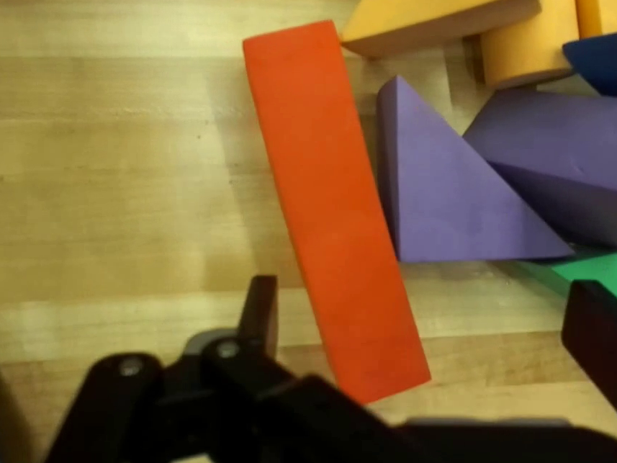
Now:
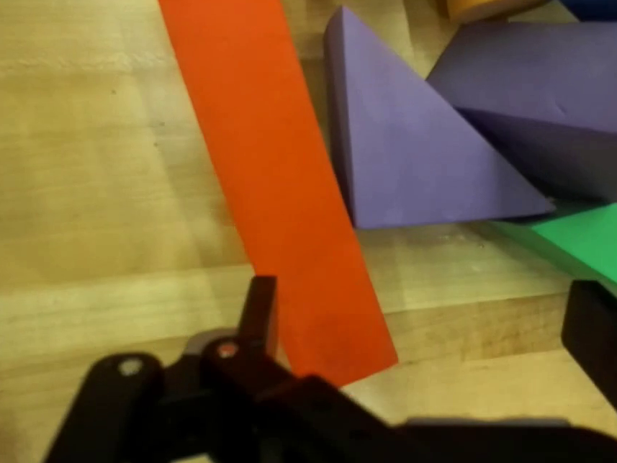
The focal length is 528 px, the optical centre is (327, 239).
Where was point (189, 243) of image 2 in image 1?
[253, 267]
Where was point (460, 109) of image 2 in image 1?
[491, 163]
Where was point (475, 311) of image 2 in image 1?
[500, 341]
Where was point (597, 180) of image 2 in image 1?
[611, 230]
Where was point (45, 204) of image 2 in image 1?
[136, 228]
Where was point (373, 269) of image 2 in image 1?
[412, 297]
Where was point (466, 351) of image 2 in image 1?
[491, 377]
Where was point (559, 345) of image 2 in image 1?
[575, 375]
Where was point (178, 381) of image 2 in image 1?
on the gripper
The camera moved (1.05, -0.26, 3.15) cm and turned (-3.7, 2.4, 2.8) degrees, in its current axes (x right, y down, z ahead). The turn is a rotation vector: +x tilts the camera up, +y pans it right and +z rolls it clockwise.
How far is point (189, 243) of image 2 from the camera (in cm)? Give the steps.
In image 1: (253, 267)
Lens distortion: small
Corrected for the turn = (253, 267) rotated by (3.7, -2.4, -2.8) degrees = (231, 237)
Parallax in x = 231 - 189 = 42 px
Pixels from centre = 231 - 327 = -96 px
Depth = (focal length * move right - pixels from centre * move ahead) / parallax = (528 * 1.05 - (-96) * 3.15) / 42 = (554.4 - (-302.4)) / 42 = 856.8 / 42 = 20.4 cm
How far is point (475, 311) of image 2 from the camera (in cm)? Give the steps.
In image 1: (500, 341)
Lens distortion: small
Corrected for the turn = (500, 341) rotated by (3.7, -2.4, -2.8) degrees = (478, 297)
Parallax in y = 297 - 311 = -14 px
Pixels from centre = 297 - 239 = 58 px
Depth = (focal length * move down - pixels from centre * move ahead) / parallax = (528 * (-0.26) - 58 * 3.15) / (-14) = (-137.28 - 182.7) / (-14) = -319.98 / (-14) = 22.9 cm
